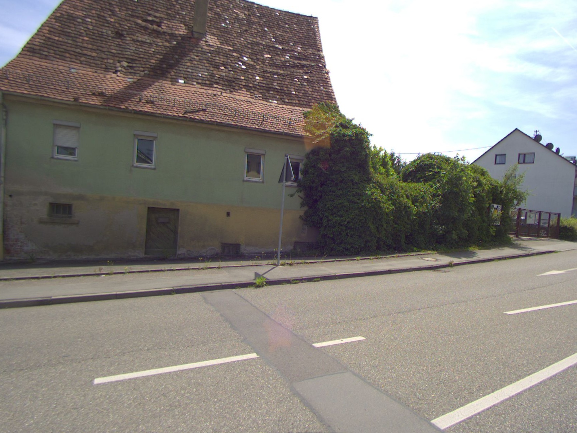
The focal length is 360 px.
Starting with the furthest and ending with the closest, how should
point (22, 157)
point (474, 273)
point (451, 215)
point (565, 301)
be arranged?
point (451, 215)
point (22, 157)
point (474, 273)
point (565, 301)

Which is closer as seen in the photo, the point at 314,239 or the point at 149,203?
the point at 149,203

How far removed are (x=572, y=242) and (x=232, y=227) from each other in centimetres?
1980

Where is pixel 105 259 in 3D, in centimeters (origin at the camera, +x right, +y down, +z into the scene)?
(-608, 139, 1227)

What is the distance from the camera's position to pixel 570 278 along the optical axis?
927 cm

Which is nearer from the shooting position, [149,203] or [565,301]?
[565,301]

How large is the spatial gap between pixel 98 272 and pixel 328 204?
7.93 meters

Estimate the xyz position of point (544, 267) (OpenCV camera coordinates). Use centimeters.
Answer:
(859, 164, 1136)

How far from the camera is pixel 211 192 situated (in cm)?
1342

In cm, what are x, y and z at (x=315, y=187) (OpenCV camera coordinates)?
(109, -111, 1405)

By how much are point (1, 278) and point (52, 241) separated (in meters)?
5.14

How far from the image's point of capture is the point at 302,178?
45.4 ft

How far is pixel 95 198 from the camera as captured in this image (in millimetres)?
12439

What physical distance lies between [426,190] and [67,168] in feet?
46.4

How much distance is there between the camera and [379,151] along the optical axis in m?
24.5

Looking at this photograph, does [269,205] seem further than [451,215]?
No

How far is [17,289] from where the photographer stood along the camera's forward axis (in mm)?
6949

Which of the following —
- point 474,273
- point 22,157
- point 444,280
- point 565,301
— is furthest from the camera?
point 22,157

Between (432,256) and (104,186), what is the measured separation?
1185 centimetres

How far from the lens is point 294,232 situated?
47.1 feet

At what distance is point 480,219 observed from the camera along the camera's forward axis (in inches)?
674

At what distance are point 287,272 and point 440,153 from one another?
13478mm

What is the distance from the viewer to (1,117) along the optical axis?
38.5ft
